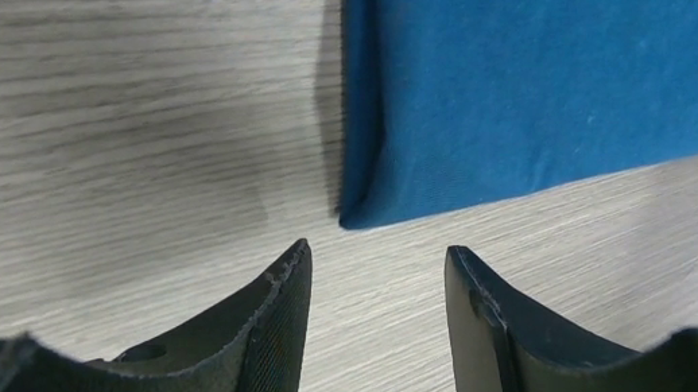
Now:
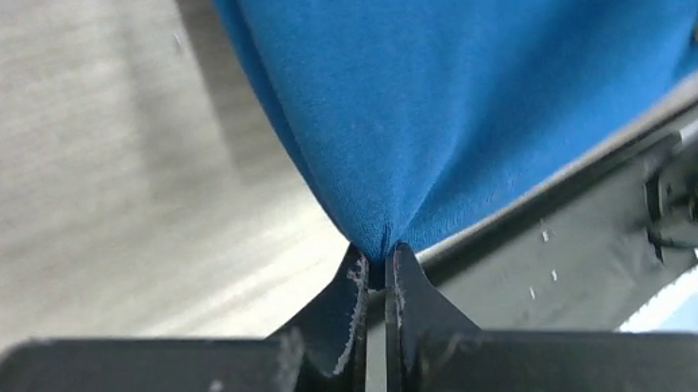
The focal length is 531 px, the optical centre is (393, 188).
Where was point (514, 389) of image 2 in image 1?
on the gripper
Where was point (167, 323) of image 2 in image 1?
out of view
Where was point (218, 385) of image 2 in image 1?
on the gripper
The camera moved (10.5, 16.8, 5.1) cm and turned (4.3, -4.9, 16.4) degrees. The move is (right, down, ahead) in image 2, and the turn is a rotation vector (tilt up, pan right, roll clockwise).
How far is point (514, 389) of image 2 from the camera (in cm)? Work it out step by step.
Same point in image 1: it moves with the camera, so can't triangulate
Depth ≈ 3.2 cm
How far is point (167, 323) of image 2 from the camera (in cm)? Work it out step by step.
Same point in image 1: out of view, so can't triangulate
Depth ≈ 18.4 cm
